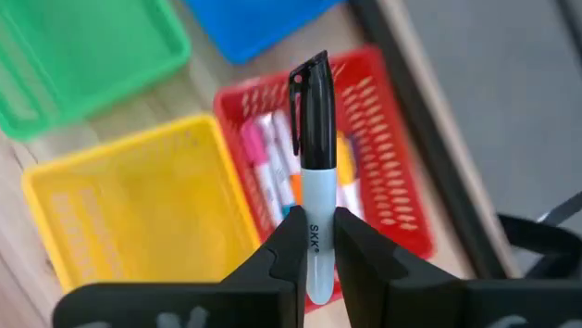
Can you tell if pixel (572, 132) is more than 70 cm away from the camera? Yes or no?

Yes

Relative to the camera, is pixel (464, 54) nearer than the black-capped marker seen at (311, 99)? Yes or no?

No

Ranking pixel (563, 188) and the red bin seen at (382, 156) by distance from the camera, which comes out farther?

Pixel (563, 188)

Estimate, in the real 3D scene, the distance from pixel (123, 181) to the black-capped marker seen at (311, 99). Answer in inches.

7.5 in

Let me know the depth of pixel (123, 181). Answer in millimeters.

224 mm

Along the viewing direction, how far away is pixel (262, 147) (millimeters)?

234 mm

